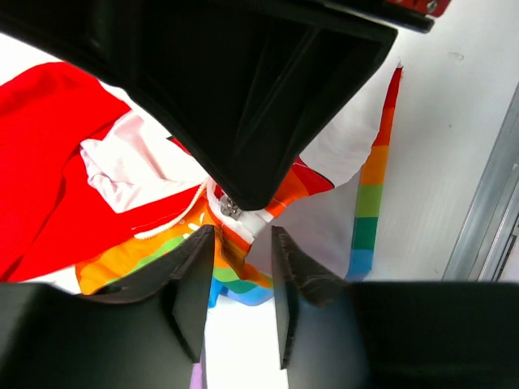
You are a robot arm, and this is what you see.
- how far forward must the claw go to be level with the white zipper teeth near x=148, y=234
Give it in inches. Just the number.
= 4.3
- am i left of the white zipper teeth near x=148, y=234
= nope
